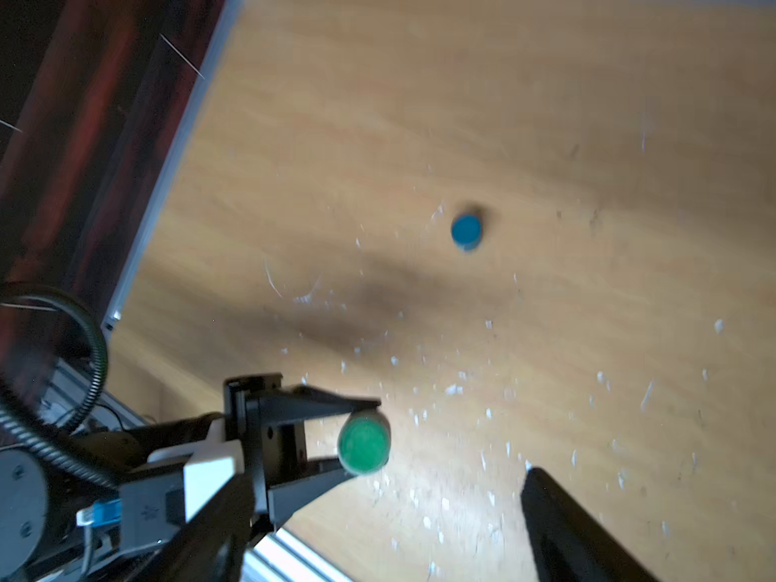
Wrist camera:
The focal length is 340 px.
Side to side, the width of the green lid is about 0.032 m.
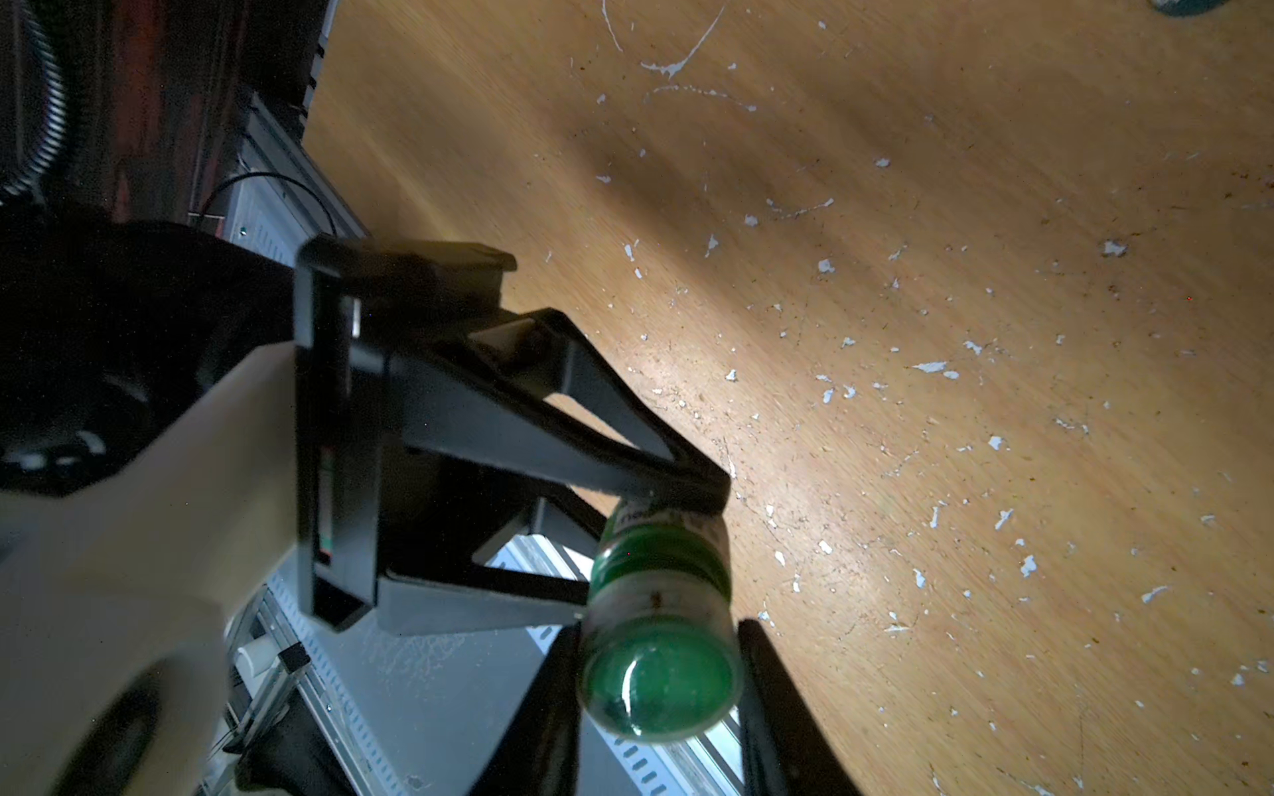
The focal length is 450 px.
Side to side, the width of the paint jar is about 0.027 m.
